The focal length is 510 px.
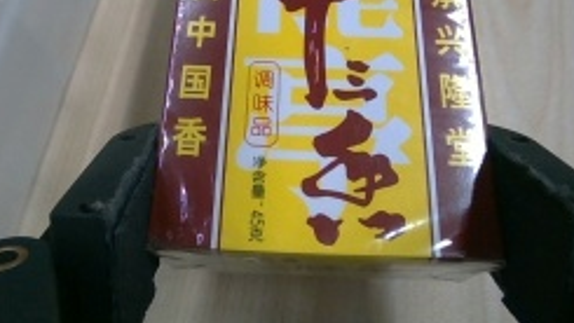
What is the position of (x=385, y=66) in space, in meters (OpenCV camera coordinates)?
(0.018, -0.017, 0.091)

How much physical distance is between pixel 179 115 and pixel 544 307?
65 mm

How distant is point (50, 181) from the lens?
134 mm

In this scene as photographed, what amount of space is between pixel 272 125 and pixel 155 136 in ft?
0.068

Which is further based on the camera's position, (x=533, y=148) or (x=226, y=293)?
(x=226, y=293)

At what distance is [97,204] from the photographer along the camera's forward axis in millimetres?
70

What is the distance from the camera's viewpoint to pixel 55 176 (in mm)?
134

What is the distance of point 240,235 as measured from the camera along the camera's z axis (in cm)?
8.2

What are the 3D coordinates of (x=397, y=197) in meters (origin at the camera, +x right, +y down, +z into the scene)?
(0.018, 0.006, 0.084)

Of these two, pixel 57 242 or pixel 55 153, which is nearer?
pixel 57 242

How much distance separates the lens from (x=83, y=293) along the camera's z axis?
71 millimetres

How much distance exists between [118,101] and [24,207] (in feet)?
0.123

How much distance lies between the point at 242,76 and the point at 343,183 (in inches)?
1.04

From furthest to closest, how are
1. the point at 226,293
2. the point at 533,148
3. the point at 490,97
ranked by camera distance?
1. the point at 490,97
2. the point at 226,293
3. the point at 533,148

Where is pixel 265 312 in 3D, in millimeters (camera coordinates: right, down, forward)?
(-5, 37, 126)

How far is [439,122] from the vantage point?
0.088m

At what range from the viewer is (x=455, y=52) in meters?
0.092

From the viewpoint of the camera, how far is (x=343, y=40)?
0.305 ft

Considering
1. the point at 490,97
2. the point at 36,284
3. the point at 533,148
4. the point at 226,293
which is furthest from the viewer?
the point at 490,97

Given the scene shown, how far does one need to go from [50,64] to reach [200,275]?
0.230ft

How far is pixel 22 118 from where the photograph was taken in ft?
0.413

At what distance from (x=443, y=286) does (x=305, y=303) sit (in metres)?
0.035

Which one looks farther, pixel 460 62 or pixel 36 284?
pixel 460 62
